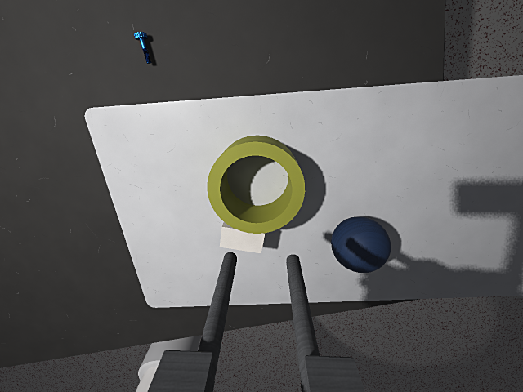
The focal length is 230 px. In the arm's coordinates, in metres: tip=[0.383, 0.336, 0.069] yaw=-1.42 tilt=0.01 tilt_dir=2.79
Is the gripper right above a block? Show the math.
Block: pixel (240, 239)
Where the gripper would land: (264, 187)
Gap right in the image: about -0.027 m
Gap up in the image: about -0.056 m
Image right, in the arm's axes = (cos(yaw), sin(yaw)) = (cos(-1.42), sin(-1.42)) = (0.150, -0.989)
Image up, in the arm's axes = (-sin(yaw), cos(yaw)) = (0.989, 0.150)
Move = gap right * image right + gap up * image up = -0.027 * (0.150, -0.989) + (-0.056) * (0.989, 0.150) = (-0.059, 0.018) m
Target = tip + move = (0.383, 0.336) + (-0.059, 0.018) = (0.324, 0.354) m
Length of the move = sqrt((-0.059)^2 + 0.018^2) = 0.062 m
Lined up (within 0.02 m)? 0.062 >= 0.02, so no
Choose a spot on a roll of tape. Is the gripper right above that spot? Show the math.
Roll of tape: pixel (249, 212)
Where the gripper would land: (264, 187)
Gap right in the image: about -0.017 m
Gap up in the image: about -0.024 m
Image right, in the arm's axes = (cos(yaw), sin(yaw)) = (cos(-1.42), sin(-1.42)) = (0.150, -0.989)
Image up, in the arm's axes = (-sin(yaw), cos(yaw)) = (0.989, 0.150)
Move = gap right * image right + gap up * image up = -0.017 * (0.150, -0.989) + (-0.024) * (0.989, 0.150) = (-0.026, 0.013) m
Target = tip + move = (0.383, 0.336) + (-0.026, 0.013) = (0.357, 0.349) m
Length of the move = sqrt((-0.026)^2 + 0.013^2) = 0.029 m
Lined up (within 0.02 m)? 0.029 >= 0.02, so no
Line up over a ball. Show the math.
Ball: pixel (360, 244)
Where the gripper would land: (264, 187)
Gap right in the image: about 0.106 m
Gap up in the image: about -0.040 m
Image right, in the arm's axes = (cos(yaw), sin(yaw)) = (cos(-1.42), sin(-1.42)) = (0.150, -0.989)
Image up, in the arm's axes = (-sin(yaw), cos(yaw)) = (0.989, 0.150)
Move = gap right * image right + gap up * image up = 0.106 * (0.150, -0.989) + (-0.040) * (0.989, 0.150) = (-0.024, -0.111) m
Target = tip + move = (0.383, 0.336) + (-0.024, -0.111) = (0.359, 0.225) m
Length of the move = sqrt((-0.024)^2 + (-0.111)^2) = 0.114 m
Lined up already (within 0.02 m)? 0.114 >= 0.02, so no
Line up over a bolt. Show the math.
Bolt: pixel (141, 39)
Where the gripper would land: (264, 187)
Gap right in the image: about -0.126 m
Gap up in the image: about 0.155 m
Image right, in the arm's axes = (cos(yaw), sin(yaw)) = (cos(-1.42), sin(-1.42)) = (0.150, -0.989)
Image up, in the arm's axes = (-sin(yaw), cos(yaw)) = (0.989, 0.150)
Move = gap right * image right + gap up * image up = -0.126 * (0.150, -0.989) + 0.155 * (0.989, 0.150) = (0.134, 0.148) m
Target = tip + move = (0.383, 0.336) + (0.134, 0.148) = (0.517, 0.484) m
Length of the move = sqrt(0.134^2 + 0.148^2) = 0.200 m
Lined up already (within 0.02 m)? 0.200 >= 0.02, so no
